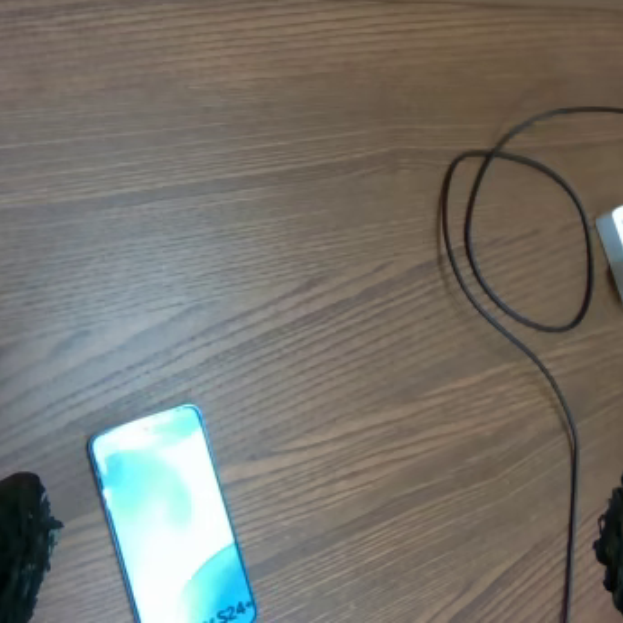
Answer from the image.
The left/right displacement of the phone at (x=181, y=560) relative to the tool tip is 105 mm left.
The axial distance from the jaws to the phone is 204 mm.
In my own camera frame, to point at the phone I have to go down.
